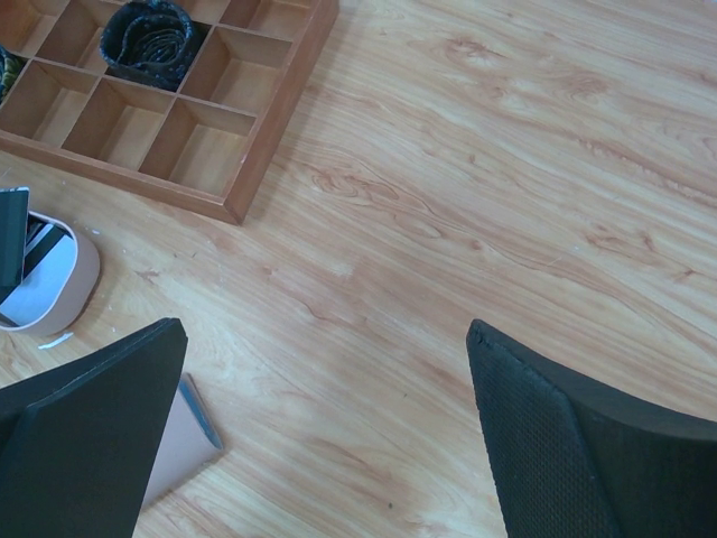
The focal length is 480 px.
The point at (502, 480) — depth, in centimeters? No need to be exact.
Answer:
Approx. 12 cm.
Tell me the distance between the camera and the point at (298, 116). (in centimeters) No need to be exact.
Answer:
Approx. 47 cm.
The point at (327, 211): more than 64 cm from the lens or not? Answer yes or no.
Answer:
No.
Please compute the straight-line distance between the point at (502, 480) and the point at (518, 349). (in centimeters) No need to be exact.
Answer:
Approx. 3 cm.
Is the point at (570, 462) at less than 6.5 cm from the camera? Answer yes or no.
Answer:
No.
